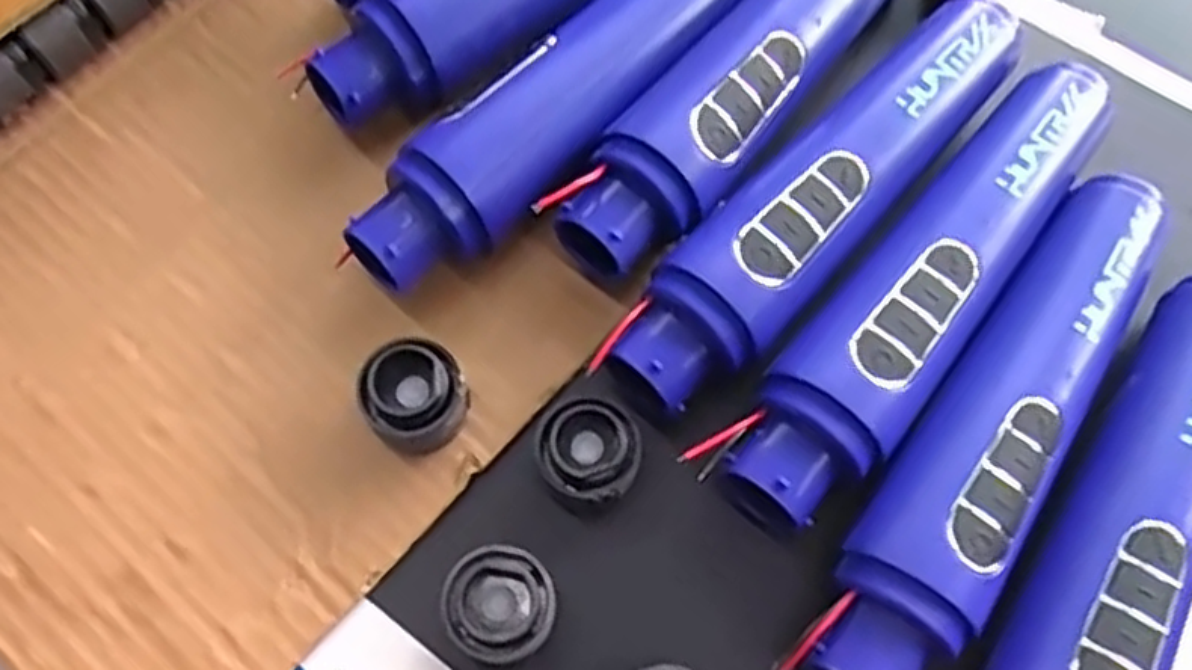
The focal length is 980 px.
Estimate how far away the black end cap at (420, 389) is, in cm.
27.9
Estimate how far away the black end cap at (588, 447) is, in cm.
27.8
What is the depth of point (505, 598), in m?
0.255
